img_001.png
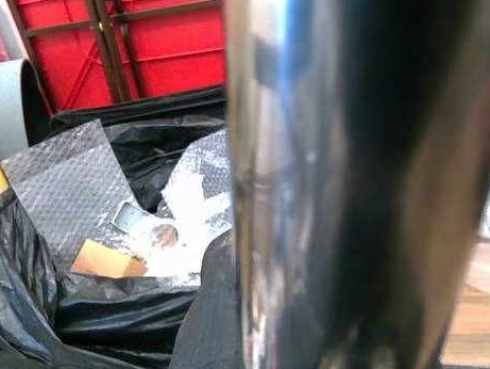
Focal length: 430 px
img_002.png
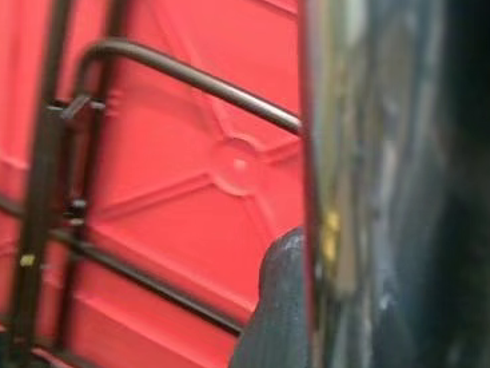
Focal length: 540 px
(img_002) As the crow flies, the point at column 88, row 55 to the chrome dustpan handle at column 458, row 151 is 22 inches.
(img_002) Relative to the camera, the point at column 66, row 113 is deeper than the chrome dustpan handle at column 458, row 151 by 21 inches.
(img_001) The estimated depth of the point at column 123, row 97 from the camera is 38 inches.
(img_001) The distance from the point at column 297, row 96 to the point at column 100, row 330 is 18 inches.
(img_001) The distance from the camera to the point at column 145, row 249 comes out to 26 inches.
